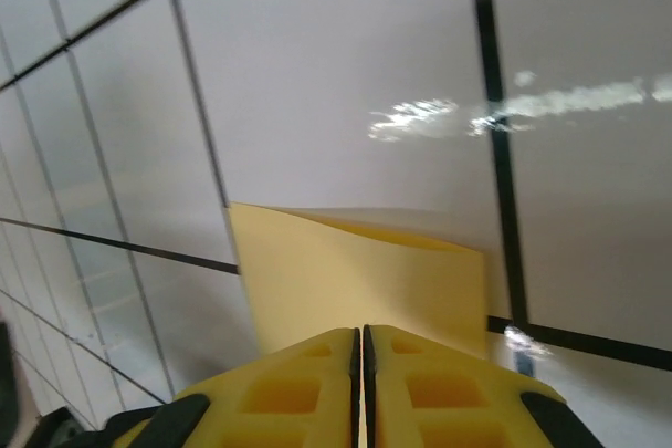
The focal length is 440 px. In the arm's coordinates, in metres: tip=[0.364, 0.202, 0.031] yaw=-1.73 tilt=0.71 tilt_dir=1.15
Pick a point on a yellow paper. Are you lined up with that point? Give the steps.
Yellow paper: at (321, 275)
Going straight down, the gripper lands at: (415, 306)
Offset right in the image: about -0.032 m
Offset up in the image: about -0.002 m
Image right, in the arm's axes = (cos(yaw), sin(yaw)) = (cos(-1.73), sin(-1.73)) = (-0.159, -0.987)
Image up, in the arm's axes = (-sin(yaw), cos(yaw)) = (0.987, -0.159)
Move = offset right * image right + offset up * image up = -0.032 * (-0.159, -0.987) + (-0.002) * (0.987, -0.159) = (0.003, 0.032) m
New position = tip + move = (0.364, 0.202) + (0.003, 0.032) = (0.367, 0.234) m
Length of the move = sqrt(0.003^2 + 0.032^2) = 0.032 m
Lined up (within 0.02 m)? 0.032 >= 0.02, so no
